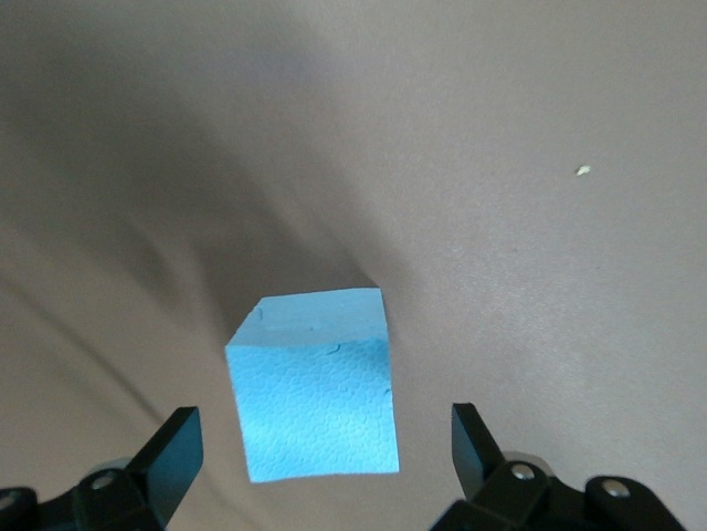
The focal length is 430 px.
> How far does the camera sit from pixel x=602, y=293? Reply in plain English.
Looking through the camera, pixel x=602, y=293 is about 21.3 cm away.
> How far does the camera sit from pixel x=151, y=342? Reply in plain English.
Looking through the camera, pixel x=151, y=342 is about 22.1 cm away.
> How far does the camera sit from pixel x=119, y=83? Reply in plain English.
Looking through the camera, pixel x=119, y=83 is about 19.4 cm away.
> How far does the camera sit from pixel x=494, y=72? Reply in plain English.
Looking through the camera, pixel x=494, y=72 is about 19.2 cm away.
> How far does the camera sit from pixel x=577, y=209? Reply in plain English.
Looking through the camera, pixel x=577, y=209 is about 20.5 cm away.
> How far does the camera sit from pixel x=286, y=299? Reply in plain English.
Looking through the camera, pixel x=286, y=299 is about 21.0 cm away.
